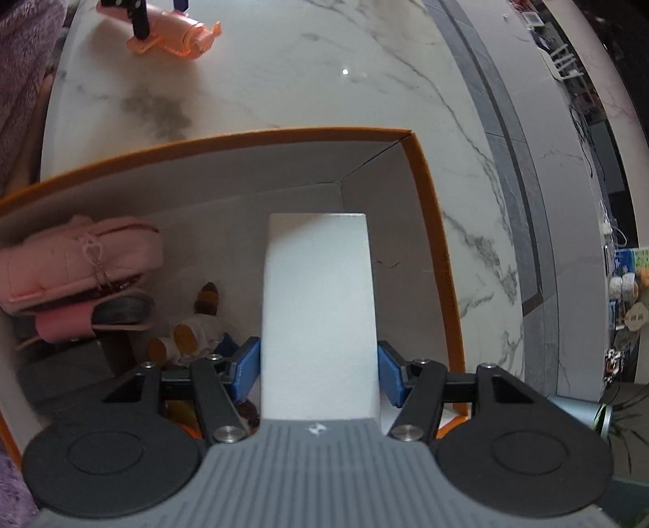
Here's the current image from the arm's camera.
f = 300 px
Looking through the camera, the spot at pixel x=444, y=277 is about 19 cm away.
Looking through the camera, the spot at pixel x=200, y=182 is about 18 cm away.
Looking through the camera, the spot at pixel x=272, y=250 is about 13 cm away.
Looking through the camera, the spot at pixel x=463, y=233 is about 35 cm away.
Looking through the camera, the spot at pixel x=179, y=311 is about 22 cm away.
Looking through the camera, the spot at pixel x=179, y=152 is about 13 cm away.
